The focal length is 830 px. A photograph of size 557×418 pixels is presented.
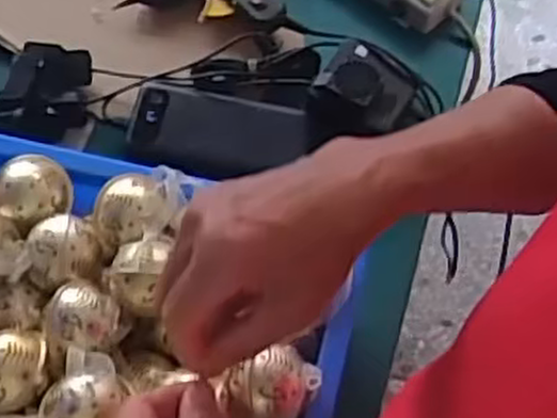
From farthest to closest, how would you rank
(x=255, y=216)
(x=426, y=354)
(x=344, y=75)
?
1. (x=426, y=354)
2. (x=344, y=75)
3. (x=255, y=216)

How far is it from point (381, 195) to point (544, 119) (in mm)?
109

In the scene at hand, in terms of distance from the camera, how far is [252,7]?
739 mm

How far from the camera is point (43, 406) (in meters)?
0.522

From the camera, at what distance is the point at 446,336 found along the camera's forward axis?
138.5 cm

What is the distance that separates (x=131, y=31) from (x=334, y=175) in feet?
1.493

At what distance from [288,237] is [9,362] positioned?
261 millimetres

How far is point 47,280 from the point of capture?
57.3 centimetres

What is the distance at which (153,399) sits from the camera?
0.373m

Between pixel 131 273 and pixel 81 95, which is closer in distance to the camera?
pixel 131 273

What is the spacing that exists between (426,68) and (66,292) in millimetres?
397

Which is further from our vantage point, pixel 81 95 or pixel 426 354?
pixel 426 354

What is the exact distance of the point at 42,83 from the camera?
0.699 meters

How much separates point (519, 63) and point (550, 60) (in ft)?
0.196

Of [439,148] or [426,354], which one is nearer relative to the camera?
[439,148]

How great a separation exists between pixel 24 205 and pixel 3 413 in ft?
0.484

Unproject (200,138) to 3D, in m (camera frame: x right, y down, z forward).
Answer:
(-0.066, -0.060, 0.701)

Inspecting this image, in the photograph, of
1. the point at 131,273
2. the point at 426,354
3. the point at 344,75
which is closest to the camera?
the point at 131,273

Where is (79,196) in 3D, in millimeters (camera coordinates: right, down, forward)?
(-152, -9, 634)

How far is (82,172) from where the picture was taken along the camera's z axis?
2.050 ft

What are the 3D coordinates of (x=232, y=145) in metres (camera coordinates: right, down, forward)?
(-0.039, -0.053, 0.700)

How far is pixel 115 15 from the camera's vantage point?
772 mm

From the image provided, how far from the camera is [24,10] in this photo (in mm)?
780
